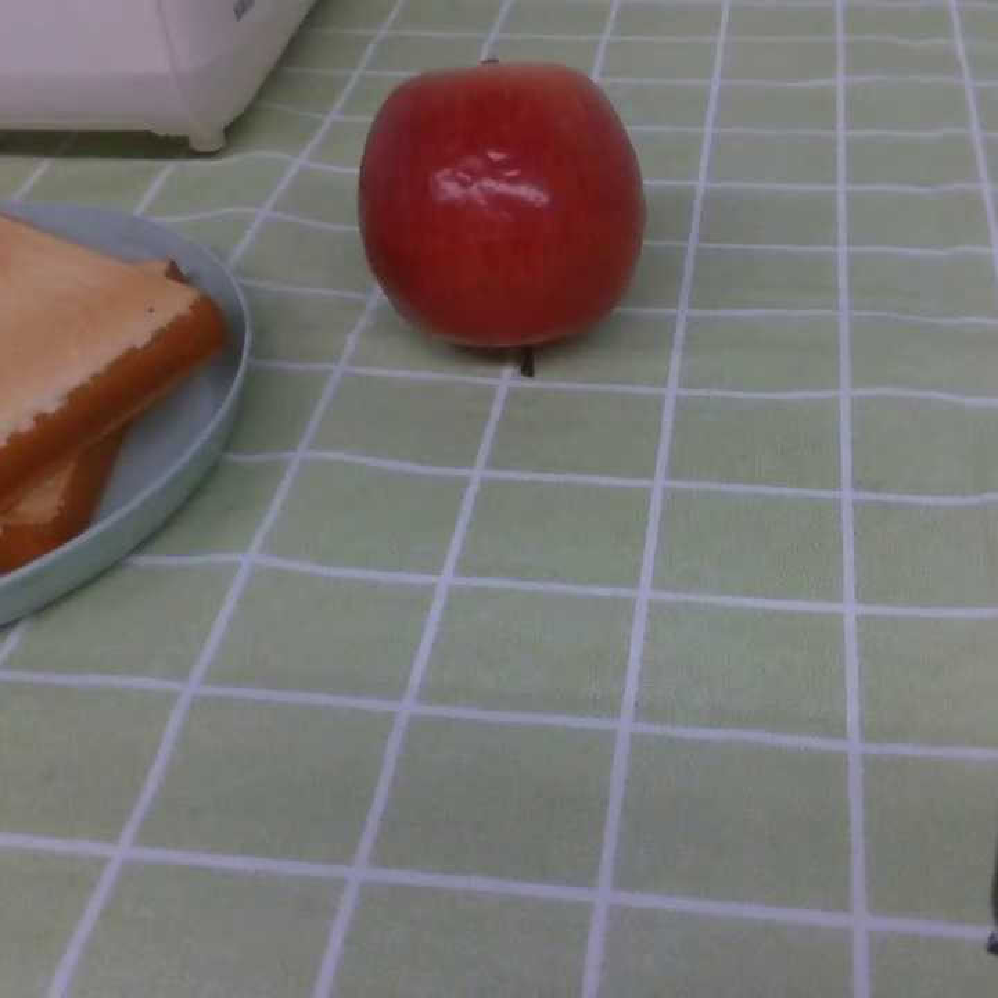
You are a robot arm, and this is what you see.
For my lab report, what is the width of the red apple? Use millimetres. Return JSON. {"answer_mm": 77}
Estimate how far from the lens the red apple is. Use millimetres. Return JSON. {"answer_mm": 315}
